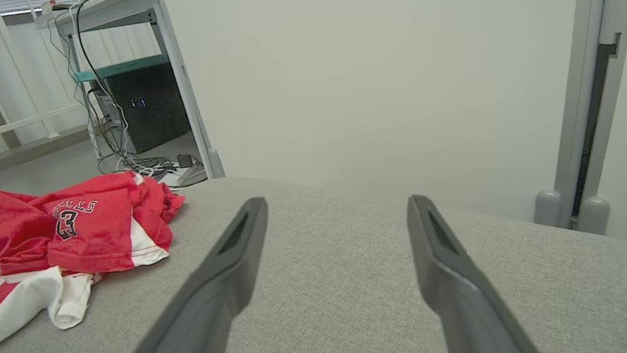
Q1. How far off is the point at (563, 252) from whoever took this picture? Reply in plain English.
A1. 29.4cm from the camera.

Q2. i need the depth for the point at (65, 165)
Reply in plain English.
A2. I'd estimate 202.0cm.

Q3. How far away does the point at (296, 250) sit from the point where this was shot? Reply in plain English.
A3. The depth is 35.4cm.

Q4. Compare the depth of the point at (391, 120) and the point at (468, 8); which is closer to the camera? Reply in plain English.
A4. I'd say the point at (468, 8).

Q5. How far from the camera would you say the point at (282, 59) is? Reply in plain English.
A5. Looks like 79.6cm.

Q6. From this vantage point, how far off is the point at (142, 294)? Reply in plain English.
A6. Maybe 33.6cm.

